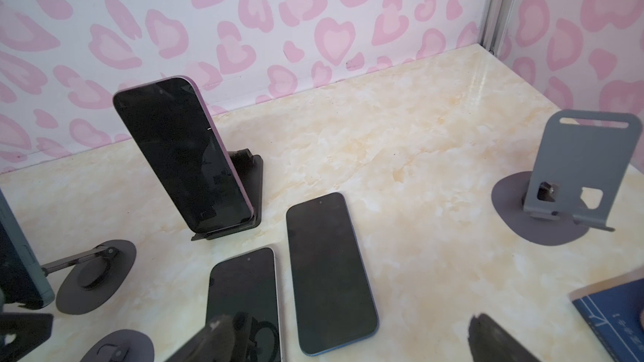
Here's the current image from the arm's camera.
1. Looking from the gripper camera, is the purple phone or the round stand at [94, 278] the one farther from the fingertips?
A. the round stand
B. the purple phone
A.
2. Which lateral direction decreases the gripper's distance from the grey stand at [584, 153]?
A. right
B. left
A.
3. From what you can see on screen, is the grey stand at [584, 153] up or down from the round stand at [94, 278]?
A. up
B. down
A.
